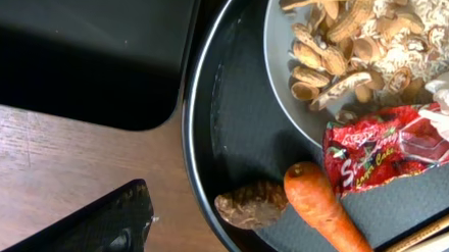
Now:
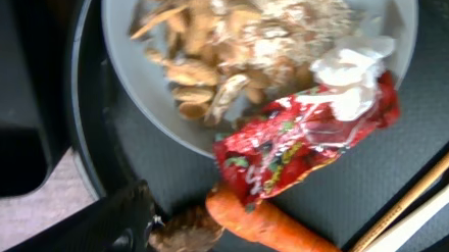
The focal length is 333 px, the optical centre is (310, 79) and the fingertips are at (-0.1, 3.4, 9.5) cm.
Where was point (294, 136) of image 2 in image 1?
[391, 142]
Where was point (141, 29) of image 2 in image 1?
[296, 3]
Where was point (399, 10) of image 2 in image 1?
out of view
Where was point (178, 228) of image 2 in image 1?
[251, 197]
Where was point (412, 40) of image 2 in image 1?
out of view
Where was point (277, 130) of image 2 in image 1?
[383, 133]
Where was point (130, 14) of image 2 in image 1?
out of view
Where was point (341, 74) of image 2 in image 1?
out of view
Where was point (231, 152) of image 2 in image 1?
[334, 142]
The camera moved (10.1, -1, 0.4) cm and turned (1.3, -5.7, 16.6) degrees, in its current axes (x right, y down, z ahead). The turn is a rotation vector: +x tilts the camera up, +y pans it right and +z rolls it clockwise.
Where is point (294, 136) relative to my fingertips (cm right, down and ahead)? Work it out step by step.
Match in image 1: (391, 142)
Lens distortion: small
With the camera's turn undone = (391, 142) rotated by (-1.3, 5.7, -16.6) degrees = (444, 120)
Parallax in x = 444 - 294 = 150 px
Pixels from centre = 444 - 310 = 134 px
Depth = (focal length · move right - pixels from centre · move ahead) / parallax = (333 · 10.1 - 134 · 0.4) / 150 = (3363.3 - 53.6) / 150 = 3309.7 / 150 = 22.1 cm
Right of the camera = (x - centre x) · depth / focal length = (294 - 310) · 22.1 / 333 = -1.1 cm
Down from the camera = (y - centre y) · depth / focal length = (136 - 79) · 22.1 / 333 = 3.8 cm
Offset = (right, down, depth) - fingertips = (-1.1, 3.8, 22.1) - (-0.1, 3.4, 9.5) = (-1.0, 0.4, 12.6) cm
Would the fingertips close on that exact spot? no
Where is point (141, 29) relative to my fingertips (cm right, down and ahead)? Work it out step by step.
Match in image 1: (296, 3)
Lens distortion: small
With the camera's turn undone = (296, 3) rotated by (-1.3, 5.7, -16.6) degrees = (309, 13)
Parallax in x = 309 - 141 = 168 px
Pixels from centre = 309 - 310 = -1 px
Depth = (focal length · move right - pixels from centre · move ahead) / parallax = (333 · 10.1 - (-1) · 0.4) / 168 = (3363.3 - (-0.4)) / 168 = 3363.7 / 168 = 20.0 cm
Right of the camera ≈ -10.3 cm
Down from the camera ≈ -3.1 cm
Offset = (right, down, depth) - fingertips = (-10.3, -3.1, 20.0) - (-0.1, 3.4, 9.5) = (-10.2, -6.5, 10.5) cm
Would the fingertips close on that exact spot? no
